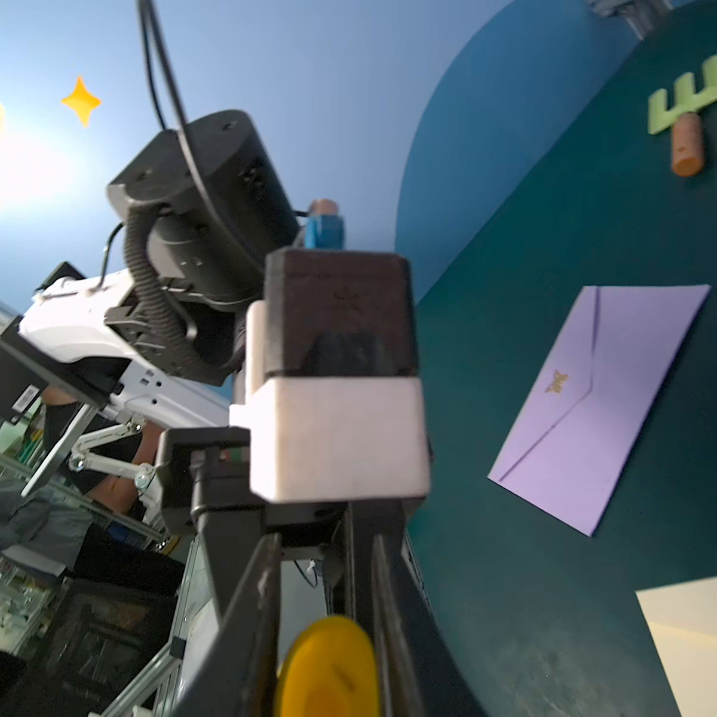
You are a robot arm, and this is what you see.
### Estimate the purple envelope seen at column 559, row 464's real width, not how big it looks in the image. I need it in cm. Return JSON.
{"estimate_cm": 10.6}

